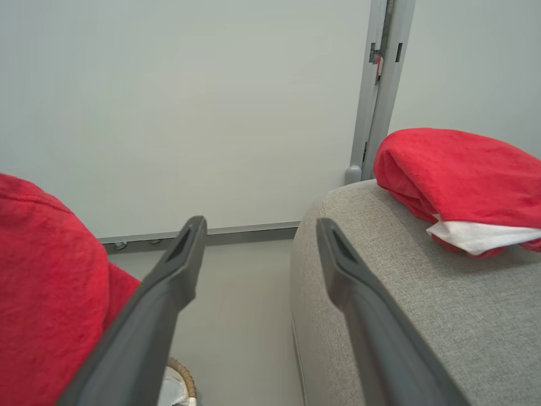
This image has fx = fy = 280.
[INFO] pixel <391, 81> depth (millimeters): 585
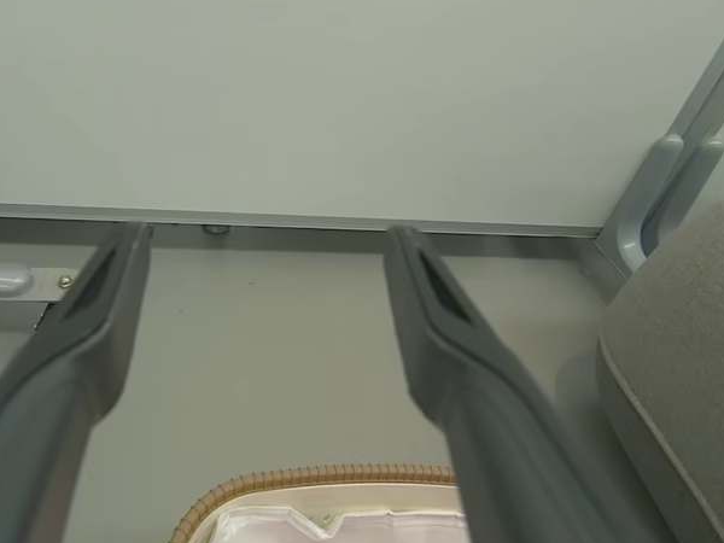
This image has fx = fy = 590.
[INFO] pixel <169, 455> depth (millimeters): 548
